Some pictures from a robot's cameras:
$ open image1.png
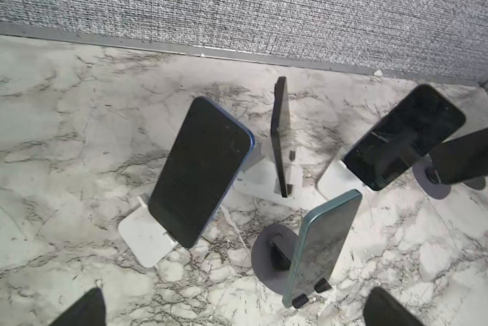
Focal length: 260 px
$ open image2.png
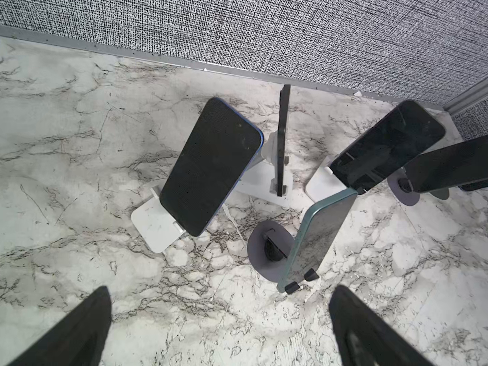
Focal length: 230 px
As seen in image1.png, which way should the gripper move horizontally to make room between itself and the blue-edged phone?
left

